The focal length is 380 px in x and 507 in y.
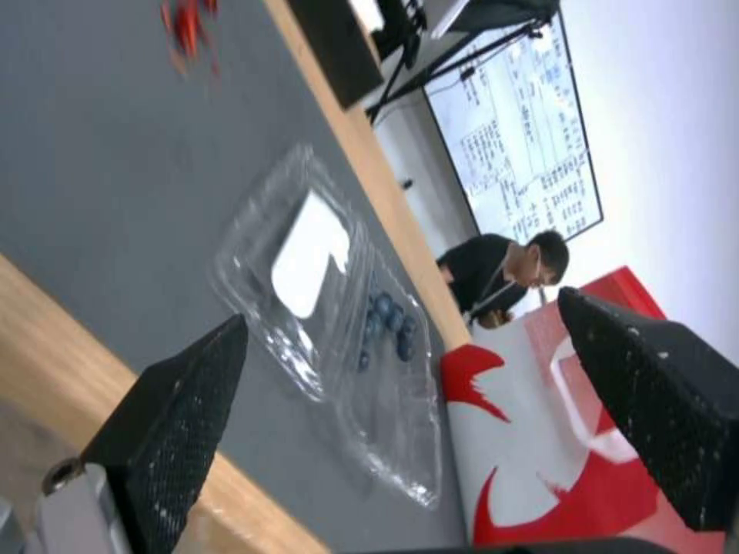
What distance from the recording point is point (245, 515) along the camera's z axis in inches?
7.24

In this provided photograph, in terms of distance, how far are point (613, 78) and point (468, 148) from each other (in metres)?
0.984

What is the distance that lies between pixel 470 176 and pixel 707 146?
160.6 centimetres

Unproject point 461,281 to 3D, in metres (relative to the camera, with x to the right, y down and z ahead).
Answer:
(0.507, 0.004, 2.057)

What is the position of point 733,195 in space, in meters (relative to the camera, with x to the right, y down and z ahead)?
(2.634, -0.457, 2.671)

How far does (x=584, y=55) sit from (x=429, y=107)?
1.022 meters

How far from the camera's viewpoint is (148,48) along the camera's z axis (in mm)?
233

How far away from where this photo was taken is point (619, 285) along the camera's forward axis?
1.625 feet

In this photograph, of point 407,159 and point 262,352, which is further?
point 407,159

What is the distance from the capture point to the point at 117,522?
2.52 inches

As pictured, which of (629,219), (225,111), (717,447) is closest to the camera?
(717,447)

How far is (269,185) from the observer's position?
313 mm

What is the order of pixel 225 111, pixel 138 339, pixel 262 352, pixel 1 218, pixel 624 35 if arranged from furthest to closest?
pixel 624 35 > pixel 225 111 > pixel 262 352 > pixel 138 339 > pixel 1 218

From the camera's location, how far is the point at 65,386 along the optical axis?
0.440 feet

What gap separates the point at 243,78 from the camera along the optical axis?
33.6cm

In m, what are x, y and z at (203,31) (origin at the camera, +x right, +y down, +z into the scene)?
(-0.134, -0.151, 0.300)

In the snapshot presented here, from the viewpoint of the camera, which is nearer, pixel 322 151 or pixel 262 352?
pixel 262 352

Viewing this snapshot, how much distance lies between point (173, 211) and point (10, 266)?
83 millimetres

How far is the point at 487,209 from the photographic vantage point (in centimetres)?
294.3

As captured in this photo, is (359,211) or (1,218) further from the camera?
(359,211)

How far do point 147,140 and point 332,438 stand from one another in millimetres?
185

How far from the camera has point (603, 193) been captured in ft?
9.050

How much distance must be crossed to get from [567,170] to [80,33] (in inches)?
119.95
